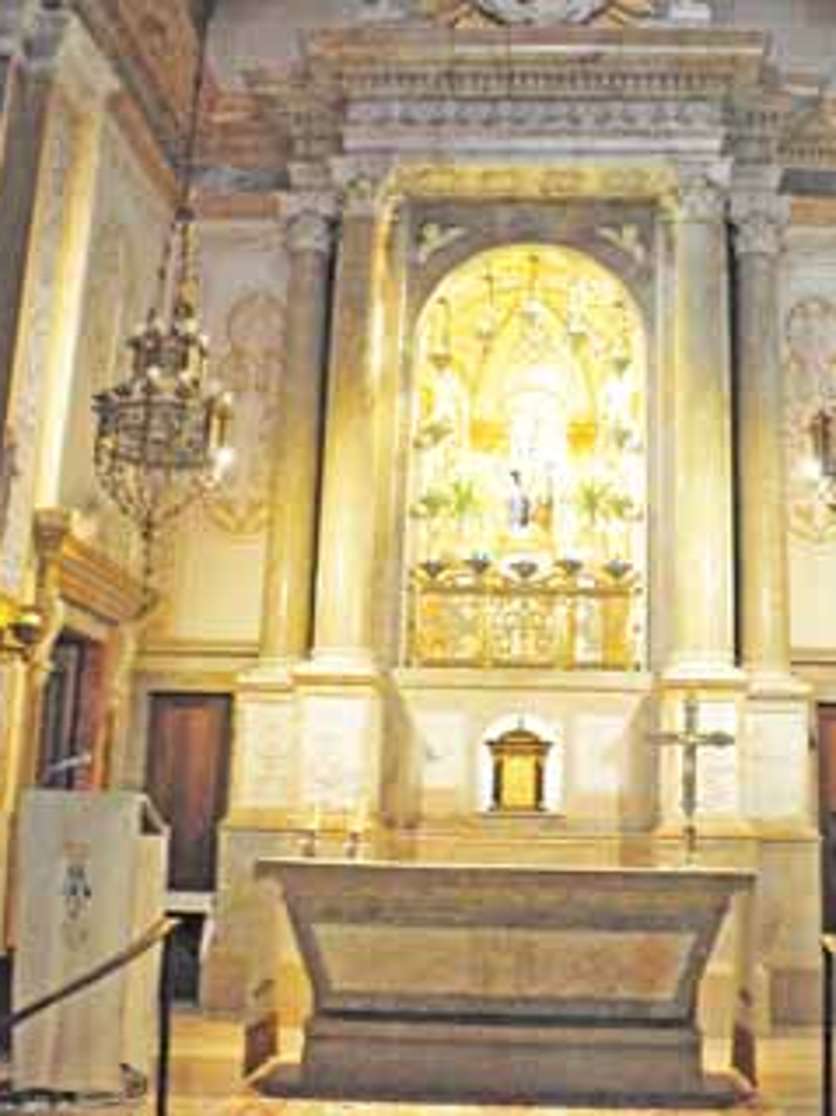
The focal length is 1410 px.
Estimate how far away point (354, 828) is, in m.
9.13
